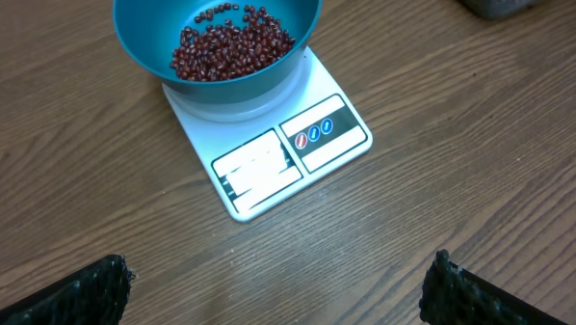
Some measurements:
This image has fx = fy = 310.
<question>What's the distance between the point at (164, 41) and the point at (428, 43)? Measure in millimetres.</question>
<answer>283 mm</answer>
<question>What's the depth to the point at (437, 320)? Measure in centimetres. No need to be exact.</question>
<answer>9 cm</answer>
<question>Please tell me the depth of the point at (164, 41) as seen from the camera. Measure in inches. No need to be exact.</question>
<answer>12 in</answer>
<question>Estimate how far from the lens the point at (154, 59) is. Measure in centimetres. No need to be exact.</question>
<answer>28 cm</answer>
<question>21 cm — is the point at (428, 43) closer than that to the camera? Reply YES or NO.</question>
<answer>NO</answer>
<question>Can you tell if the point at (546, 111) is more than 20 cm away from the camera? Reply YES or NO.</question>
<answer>YES</answer>
